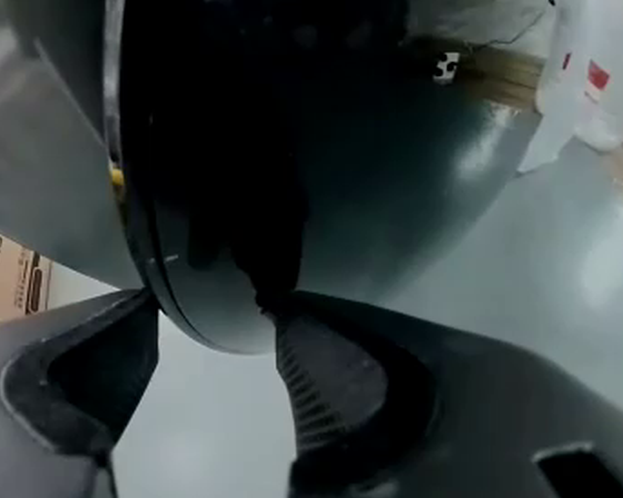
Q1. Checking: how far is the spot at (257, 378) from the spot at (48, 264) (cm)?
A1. 93.4 cm

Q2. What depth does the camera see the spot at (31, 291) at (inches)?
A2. 27.4 in

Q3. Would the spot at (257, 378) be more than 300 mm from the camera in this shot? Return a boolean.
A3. True

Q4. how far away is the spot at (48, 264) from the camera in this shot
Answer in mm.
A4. 801 mm

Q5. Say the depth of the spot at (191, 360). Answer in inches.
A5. 25.7 in

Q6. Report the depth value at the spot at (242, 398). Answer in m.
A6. 0.609 m

